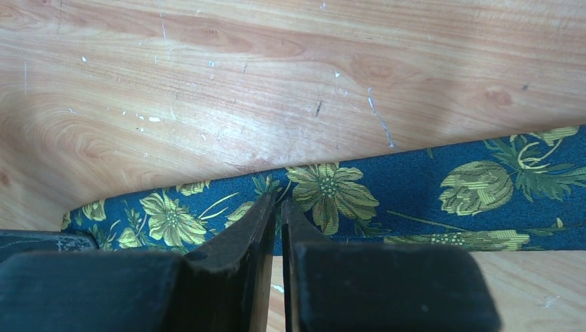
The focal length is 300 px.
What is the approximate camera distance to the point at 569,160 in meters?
0.100

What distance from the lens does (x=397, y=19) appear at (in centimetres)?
12.0

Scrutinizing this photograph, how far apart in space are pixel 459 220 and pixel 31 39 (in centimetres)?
29.6

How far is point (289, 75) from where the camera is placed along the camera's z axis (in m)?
0.143

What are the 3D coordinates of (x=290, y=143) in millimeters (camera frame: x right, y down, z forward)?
(0, -10, 149)

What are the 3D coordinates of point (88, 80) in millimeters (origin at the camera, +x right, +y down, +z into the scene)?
(-136, -57, 199)

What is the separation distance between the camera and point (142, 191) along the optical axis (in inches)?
7.59

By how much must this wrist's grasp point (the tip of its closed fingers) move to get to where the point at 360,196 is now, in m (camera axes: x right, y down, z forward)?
(0.037, -0.004, -0.018)

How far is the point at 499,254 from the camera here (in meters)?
0.122

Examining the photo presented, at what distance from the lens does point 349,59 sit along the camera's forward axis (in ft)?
0.428

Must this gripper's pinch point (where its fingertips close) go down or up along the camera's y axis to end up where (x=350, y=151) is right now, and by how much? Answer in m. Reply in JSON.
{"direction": "up", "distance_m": 0.024}

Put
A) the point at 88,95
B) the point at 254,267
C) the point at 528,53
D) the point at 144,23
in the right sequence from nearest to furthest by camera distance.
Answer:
the point at 254,267
the point at 528,53
the point at 144,23
the point at 88,95

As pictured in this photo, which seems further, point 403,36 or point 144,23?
point 144,23

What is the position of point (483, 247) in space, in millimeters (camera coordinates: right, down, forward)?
(78, 34, 119)

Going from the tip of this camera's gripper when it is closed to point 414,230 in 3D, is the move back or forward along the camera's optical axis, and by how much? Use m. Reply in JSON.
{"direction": "back", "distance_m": 0.023}

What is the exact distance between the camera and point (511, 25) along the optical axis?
0.106m

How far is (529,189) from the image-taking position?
10.5 cm

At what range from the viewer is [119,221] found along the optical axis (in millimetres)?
196

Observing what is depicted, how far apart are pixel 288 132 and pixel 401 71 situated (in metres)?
0.058

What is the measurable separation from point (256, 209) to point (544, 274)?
11.8 cm

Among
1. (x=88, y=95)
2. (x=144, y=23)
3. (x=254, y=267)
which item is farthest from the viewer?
(x=88, y=95)

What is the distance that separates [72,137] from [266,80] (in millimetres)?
164

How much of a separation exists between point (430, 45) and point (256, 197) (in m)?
0.106

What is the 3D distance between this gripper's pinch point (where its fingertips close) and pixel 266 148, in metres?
0.028

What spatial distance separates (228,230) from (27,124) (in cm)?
24.3
